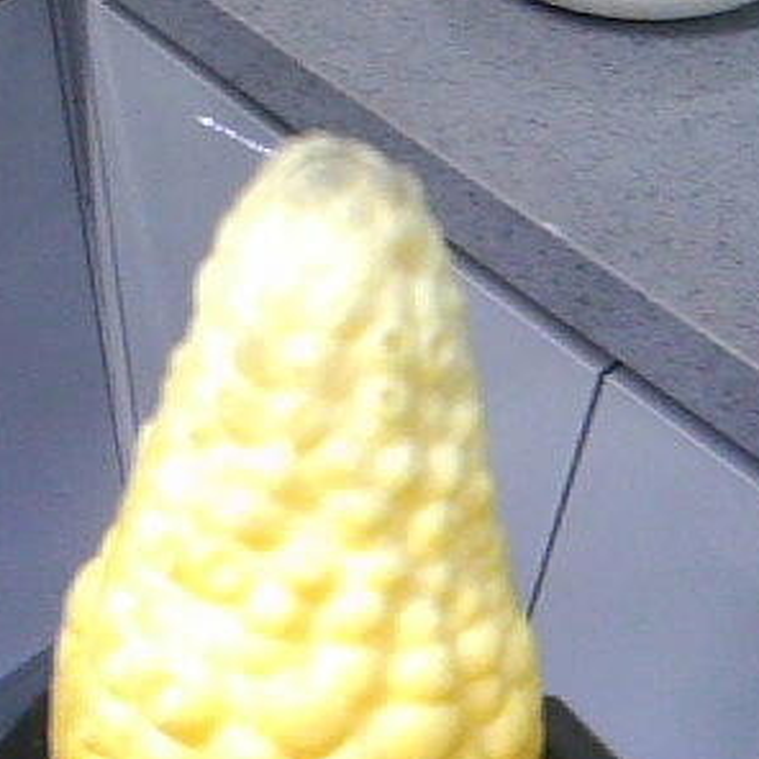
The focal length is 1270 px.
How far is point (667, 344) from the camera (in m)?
0.501
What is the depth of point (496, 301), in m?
0.585
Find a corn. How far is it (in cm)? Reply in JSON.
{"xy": [296, 665], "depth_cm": 8.5}
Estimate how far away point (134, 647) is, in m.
0.089
